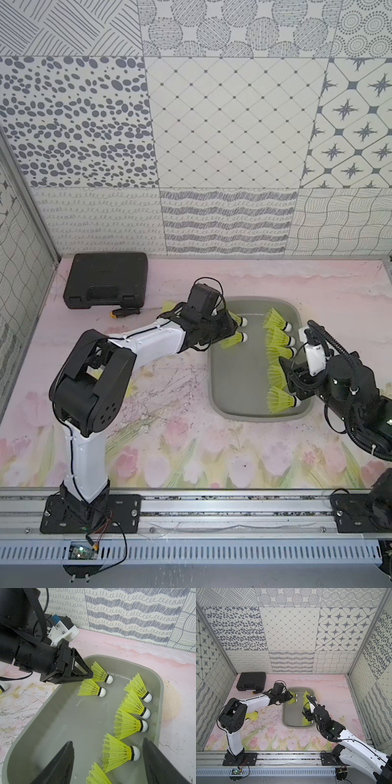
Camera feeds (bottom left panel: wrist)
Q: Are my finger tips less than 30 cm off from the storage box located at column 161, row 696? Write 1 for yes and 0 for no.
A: 1
